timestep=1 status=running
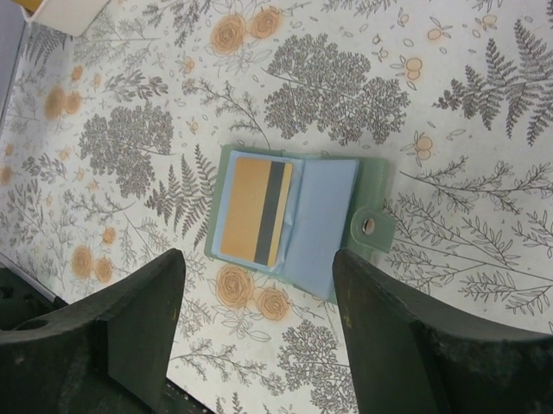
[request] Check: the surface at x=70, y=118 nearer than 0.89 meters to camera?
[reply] Yes
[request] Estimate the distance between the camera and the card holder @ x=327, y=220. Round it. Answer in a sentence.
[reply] It's roughly 0.28 meters from the lens.
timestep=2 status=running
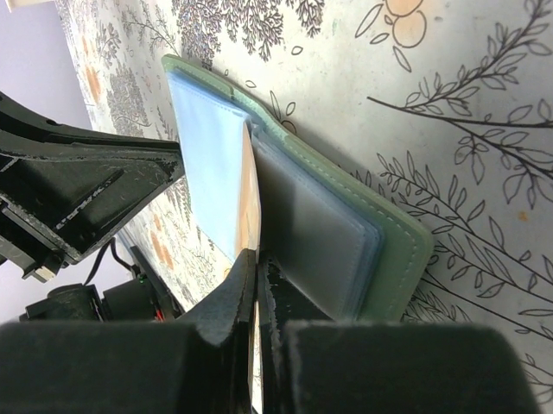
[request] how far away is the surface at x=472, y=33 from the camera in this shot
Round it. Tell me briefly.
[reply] About 0.07 meters.
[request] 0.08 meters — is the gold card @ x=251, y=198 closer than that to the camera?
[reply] No
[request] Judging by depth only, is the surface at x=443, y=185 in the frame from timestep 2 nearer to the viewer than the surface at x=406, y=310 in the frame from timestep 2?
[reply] Yes
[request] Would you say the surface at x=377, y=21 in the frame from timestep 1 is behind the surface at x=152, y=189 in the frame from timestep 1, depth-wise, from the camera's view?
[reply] No
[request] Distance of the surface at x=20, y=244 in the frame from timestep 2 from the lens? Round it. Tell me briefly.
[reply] Somewhere near 0.19 meters.
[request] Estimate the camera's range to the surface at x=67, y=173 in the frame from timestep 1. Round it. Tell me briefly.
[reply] Around 0.46 meters.
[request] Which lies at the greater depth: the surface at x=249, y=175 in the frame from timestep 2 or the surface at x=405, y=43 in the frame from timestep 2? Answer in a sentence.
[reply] I think the surface at x=249, y=175 in the frame from timestep 2.
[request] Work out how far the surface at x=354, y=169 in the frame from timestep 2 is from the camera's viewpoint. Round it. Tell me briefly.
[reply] 0.11 meters, roughly.
